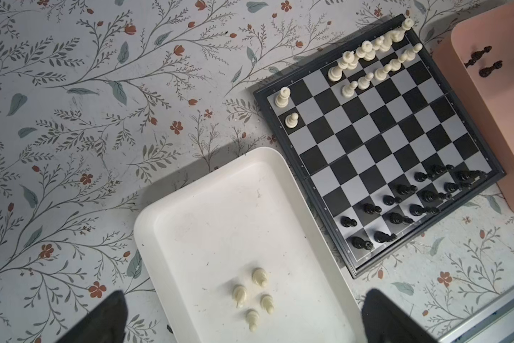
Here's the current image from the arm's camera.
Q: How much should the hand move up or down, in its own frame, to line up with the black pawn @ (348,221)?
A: Down 9.8 centimetres.
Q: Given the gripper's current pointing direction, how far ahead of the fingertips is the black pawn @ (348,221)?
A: 16.9 centimetres.
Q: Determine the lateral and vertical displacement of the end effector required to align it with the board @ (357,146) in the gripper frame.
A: Right 14.9 centimetres, down 3.1 centimetres.
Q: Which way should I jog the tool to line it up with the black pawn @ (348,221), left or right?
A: Right.
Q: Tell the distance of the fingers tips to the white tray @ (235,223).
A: 21.2 centimetres.
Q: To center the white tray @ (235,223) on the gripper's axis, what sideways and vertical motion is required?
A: Left 0.8 centimetres, down 10.9 centimetres.
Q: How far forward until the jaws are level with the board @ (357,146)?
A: 22.6 centimetres.
